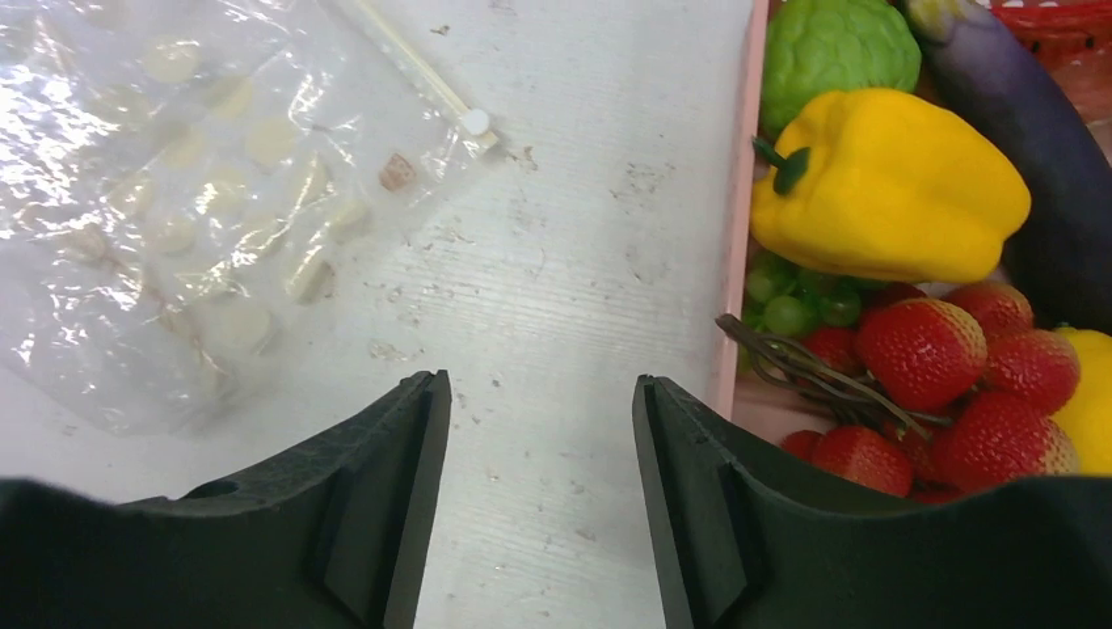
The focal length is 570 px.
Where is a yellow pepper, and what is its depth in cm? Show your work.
Pixel: (893, 197)
Edges: (887, 280), (895, 90)
Apparent size = √((895 − 887)² + (280 − 90)²) = 190 px
True size ≈ 6.8 cm
Distance = focal length × true size ÷ apparent size = 570 × 6.8 ÷ 190 = 20.4 cm
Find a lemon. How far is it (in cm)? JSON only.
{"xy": [1082, 418], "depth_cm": 20.6}
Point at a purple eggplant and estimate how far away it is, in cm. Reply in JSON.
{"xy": [994, 84], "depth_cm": 23.2}
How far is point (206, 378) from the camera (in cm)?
32.7
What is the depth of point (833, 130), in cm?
20.8
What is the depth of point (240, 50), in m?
0.349
